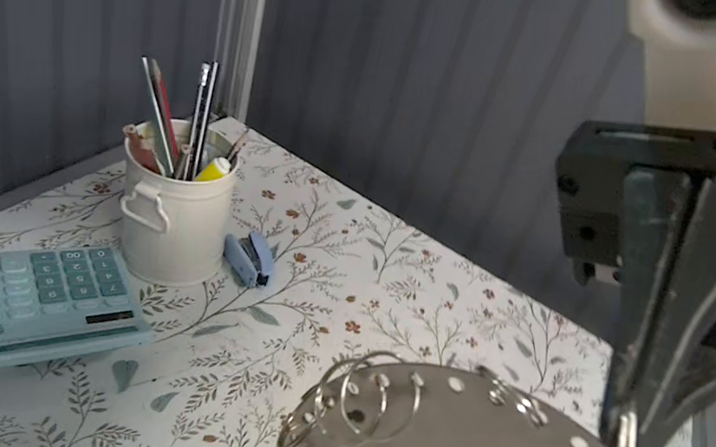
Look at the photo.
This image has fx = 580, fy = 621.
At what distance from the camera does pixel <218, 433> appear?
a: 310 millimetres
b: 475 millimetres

b

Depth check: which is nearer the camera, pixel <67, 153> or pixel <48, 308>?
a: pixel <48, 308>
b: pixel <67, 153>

a

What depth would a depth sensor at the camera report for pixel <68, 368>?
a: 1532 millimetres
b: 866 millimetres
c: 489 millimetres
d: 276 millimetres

c

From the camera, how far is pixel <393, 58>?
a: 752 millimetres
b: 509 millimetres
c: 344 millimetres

a

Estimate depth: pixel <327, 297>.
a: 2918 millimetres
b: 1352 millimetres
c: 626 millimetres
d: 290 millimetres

c

